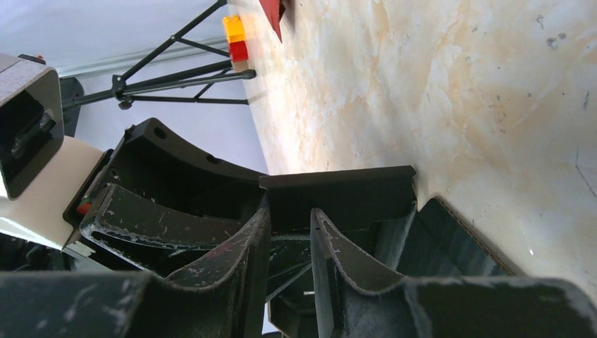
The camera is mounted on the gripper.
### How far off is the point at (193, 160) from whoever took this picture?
The point at (193, 160) has a depth from the camera of 16.9 centimetres.

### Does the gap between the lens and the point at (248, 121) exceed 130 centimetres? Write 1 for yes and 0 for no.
0

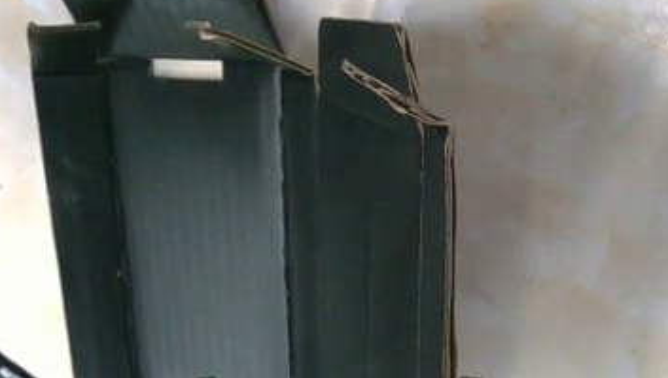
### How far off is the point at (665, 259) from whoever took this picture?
The point at (665, 259) has a depth from the camera of 20.6 centimetres.

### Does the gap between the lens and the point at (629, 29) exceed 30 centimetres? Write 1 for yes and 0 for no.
0

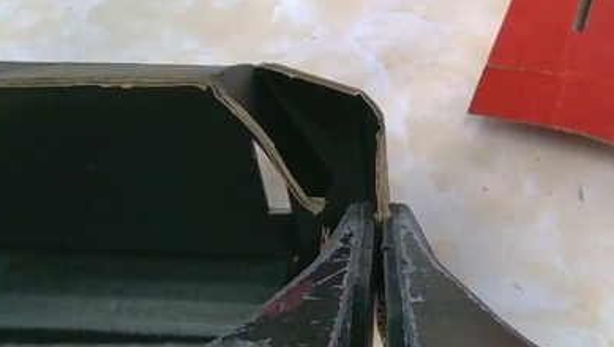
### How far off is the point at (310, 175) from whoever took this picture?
The point at (310, 175) has a depth from the camera of 15.7 centimetres.

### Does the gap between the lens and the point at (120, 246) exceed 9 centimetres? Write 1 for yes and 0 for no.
1

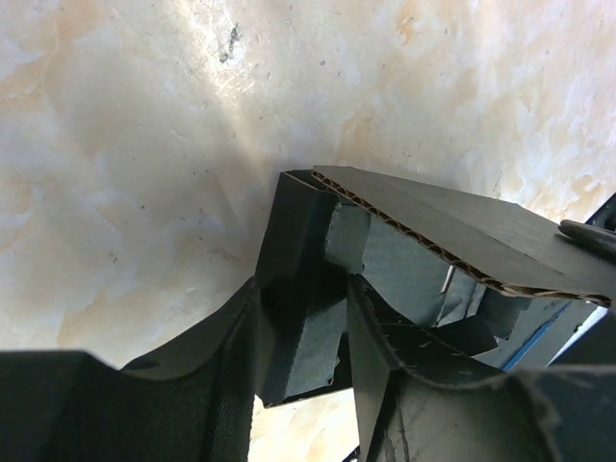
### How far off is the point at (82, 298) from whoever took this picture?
The point at (82, 298) has a depth from the camera of 12.5 centimetres.

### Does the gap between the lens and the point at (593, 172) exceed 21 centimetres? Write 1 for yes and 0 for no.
1

